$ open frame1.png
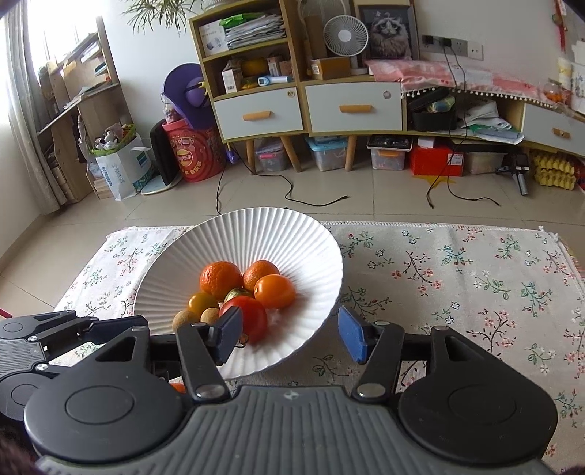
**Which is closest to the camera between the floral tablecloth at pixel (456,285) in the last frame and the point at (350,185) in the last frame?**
The floral tablecloth at pixel (456,285) in the last frame

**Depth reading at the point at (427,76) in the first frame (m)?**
Approx. 0.746m

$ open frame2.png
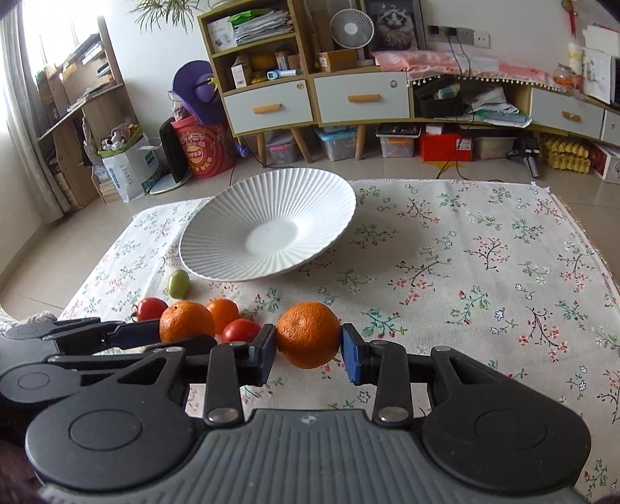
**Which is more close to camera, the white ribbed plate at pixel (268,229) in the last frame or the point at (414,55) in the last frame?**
The white ribbed plate at pixel (268,229) in the last frame

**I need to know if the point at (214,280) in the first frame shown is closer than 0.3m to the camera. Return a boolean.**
True

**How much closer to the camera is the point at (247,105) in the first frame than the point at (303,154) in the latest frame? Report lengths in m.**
0.252m

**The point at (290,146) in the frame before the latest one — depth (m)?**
Approx. 1.107m

